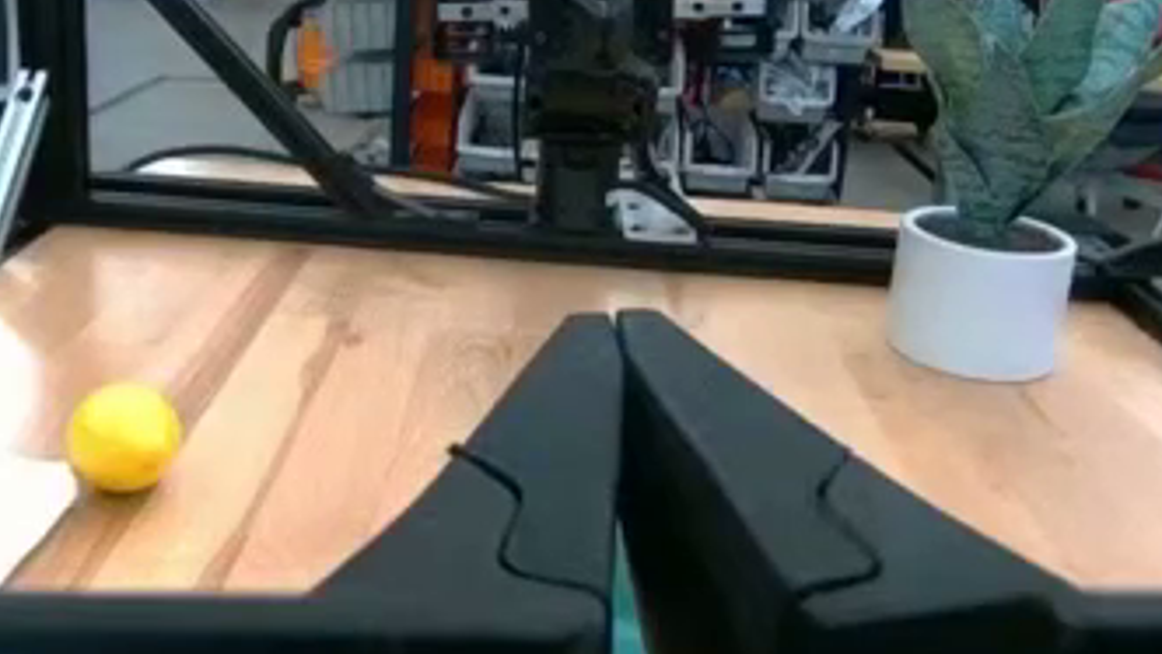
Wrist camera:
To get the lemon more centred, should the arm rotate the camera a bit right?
No
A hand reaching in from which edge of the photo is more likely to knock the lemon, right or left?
Left
